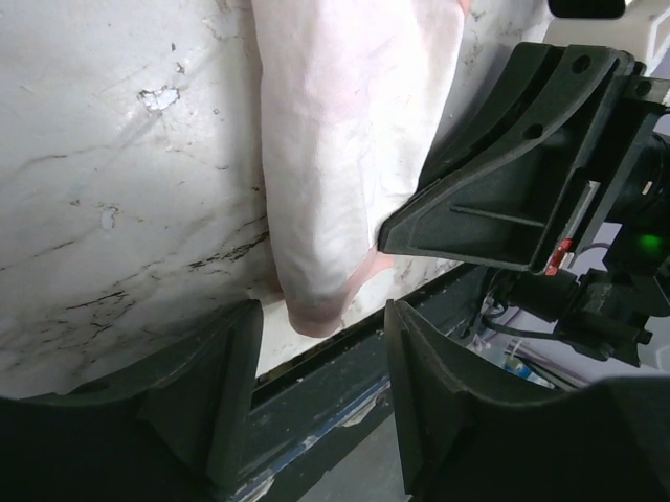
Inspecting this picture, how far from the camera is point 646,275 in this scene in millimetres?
257

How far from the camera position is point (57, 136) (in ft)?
0.267

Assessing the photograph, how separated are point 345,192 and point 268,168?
1.03 inches

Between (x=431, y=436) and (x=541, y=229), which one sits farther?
(x=541, y=229)

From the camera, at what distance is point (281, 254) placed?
0.141 meters

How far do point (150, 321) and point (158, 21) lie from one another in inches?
3.11

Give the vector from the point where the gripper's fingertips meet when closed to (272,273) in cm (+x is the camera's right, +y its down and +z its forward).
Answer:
(-1.8, -1.2, 0.5)

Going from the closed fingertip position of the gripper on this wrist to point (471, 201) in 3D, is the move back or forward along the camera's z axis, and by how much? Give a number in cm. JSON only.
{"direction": "forward", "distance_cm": 3.7}

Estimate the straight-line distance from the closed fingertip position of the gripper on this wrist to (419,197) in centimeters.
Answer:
6.8

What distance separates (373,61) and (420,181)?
76 millimetres

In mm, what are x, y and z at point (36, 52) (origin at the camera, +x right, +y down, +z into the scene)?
(-54, -37, 73)

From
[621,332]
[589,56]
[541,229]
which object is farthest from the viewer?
[621,332]

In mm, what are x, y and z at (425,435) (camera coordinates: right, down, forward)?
(17, 35, 79)

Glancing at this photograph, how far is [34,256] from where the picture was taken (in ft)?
0.289

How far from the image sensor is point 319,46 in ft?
0.319

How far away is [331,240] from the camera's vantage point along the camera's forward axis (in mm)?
139

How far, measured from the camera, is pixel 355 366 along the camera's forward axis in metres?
0.260

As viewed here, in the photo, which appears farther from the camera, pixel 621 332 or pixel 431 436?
pixel 621 332

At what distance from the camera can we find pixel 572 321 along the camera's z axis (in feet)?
1.374

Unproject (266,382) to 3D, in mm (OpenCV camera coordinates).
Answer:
(-34, 59, 191)

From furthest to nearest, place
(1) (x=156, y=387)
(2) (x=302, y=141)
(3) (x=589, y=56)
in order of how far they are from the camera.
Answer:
(3) (x=589, y=56), (2) (x=302, y=141), (1) (x=156, y=387)

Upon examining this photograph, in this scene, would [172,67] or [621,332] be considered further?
[621,332]

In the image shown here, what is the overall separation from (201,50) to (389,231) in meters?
0.103

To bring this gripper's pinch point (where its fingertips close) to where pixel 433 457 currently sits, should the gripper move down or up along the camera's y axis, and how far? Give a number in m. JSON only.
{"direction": "down", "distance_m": 0.017}

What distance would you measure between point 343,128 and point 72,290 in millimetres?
81

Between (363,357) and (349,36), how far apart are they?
0.663 ft

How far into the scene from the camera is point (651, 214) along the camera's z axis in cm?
23.6
